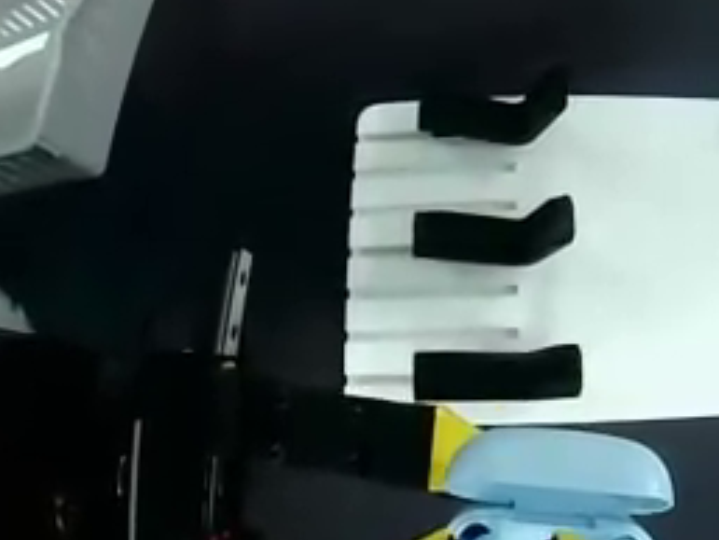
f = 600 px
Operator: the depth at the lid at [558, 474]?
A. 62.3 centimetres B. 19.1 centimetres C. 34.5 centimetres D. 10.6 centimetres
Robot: D. 10.6 centimetres
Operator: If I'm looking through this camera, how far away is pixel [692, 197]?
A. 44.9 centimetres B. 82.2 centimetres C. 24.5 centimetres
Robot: C. 24.5 centimetres
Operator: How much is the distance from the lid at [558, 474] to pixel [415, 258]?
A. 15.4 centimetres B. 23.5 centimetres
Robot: A. 15.4 centimetres
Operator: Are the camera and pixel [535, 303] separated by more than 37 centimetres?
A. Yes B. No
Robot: B. No
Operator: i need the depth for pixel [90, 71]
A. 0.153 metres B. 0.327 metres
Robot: B. 0.327 metres
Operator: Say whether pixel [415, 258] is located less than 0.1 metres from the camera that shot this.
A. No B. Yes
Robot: A. No
